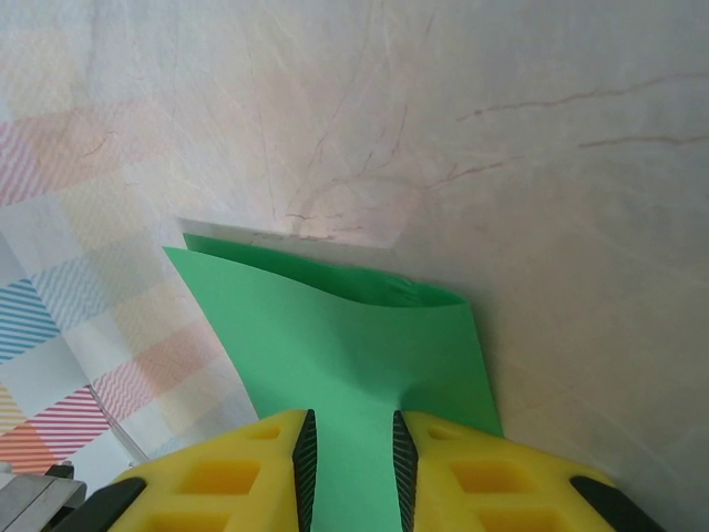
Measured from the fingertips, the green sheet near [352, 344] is 1.9 cm away.
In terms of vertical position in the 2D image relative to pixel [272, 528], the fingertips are further up.
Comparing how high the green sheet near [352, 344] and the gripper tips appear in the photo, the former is higher.
